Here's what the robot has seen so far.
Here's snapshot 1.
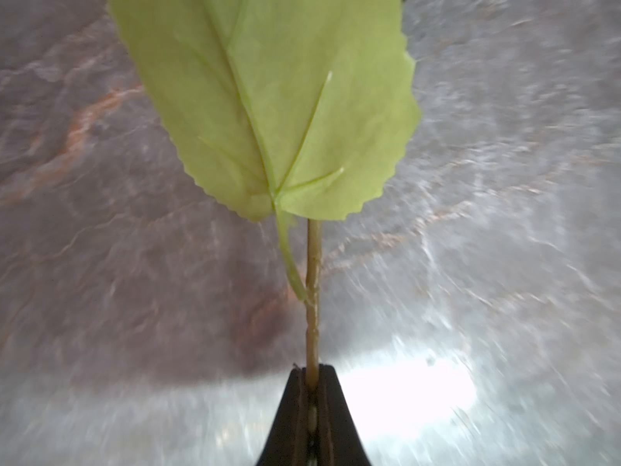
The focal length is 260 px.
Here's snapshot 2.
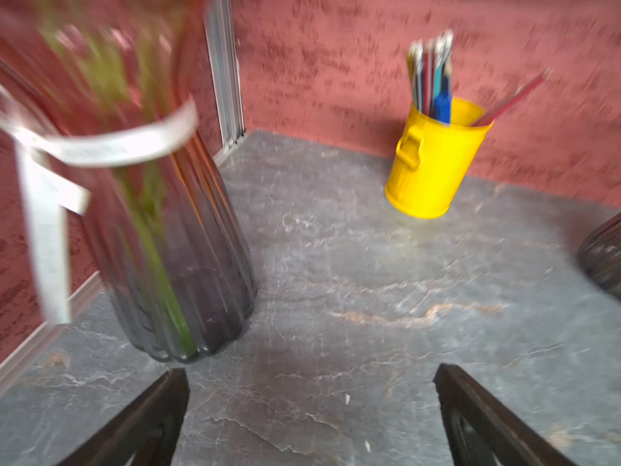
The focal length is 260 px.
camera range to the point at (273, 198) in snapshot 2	35.2 cm.
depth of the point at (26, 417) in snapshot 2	17.6 cm.
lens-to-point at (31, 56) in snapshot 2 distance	7.5 cm.
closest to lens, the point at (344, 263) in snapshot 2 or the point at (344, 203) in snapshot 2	The point at (344, 263) in snapshot 2.
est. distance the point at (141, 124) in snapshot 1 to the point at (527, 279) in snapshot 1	19.3 cm.
